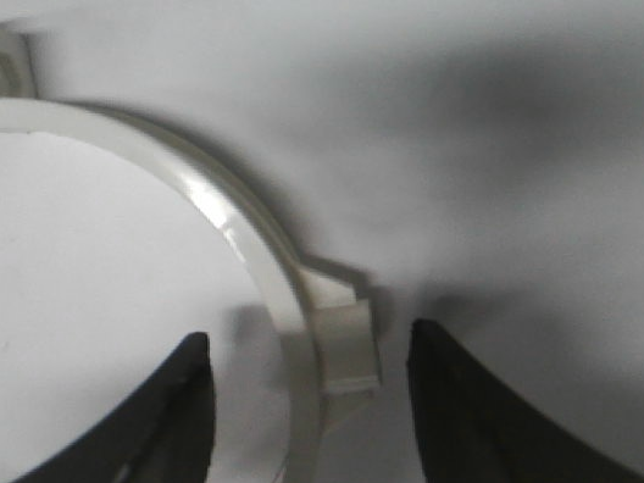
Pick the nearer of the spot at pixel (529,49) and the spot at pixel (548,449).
Of the spot at pixel (529,49) and the spot at pixel (548,449), the camera is closer to the spot at pixel (548,449).
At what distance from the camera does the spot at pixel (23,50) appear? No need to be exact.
In this image, the depth of the spot at pixel (23,50) is roughly 131 mm.
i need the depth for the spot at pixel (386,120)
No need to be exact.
The spot at pixel (386,120) is at a depth of 129 mm.
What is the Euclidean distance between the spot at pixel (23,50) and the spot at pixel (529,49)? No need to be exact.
The Euclidean distance from the spot at pixel (23,50) to the spot at pixel (529,49) measures 110 mm.
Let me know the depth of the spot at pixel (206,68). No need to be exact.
The estimated depth of the spot at pixel (206,68) from the camera is 132 mm.
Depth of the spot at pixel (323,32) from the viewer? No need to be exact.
The camera depth at the spot at pixel (323,32) is 128 mm.
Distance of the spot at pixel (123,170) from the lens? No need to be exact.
The distance from the camera to the spot at pixel (123,170) is 139 mm.
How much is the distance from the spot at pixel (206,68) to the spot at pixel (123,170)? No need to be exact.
The spot at pixel (206,68) and the spot at pixel (123,170) are 31 mm apart.
